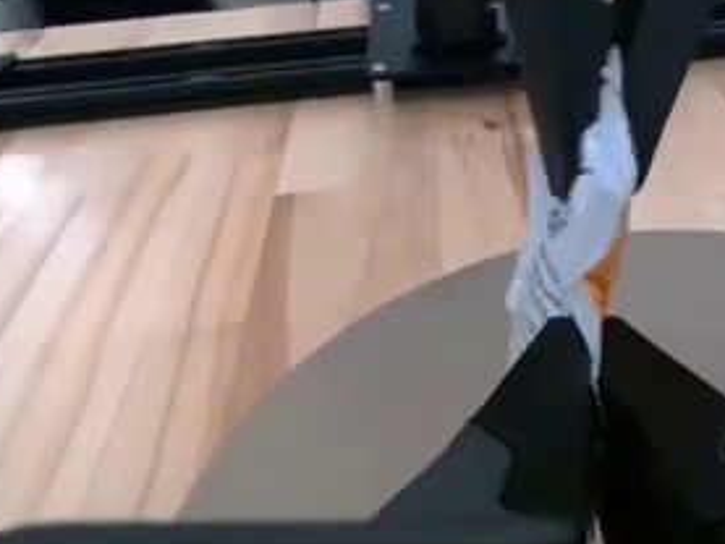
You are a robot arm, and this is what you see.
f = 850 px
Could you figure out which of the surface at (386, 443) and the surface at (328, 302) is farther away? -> The surface at (328, 302).
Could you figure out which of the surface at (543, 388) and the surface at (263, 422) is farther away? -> The surface at (263, 422).
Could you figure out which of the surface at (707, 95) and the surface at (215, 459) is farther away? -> The surface at (707, 95).
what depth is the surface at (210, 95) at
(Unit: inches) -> 23.3 inches.
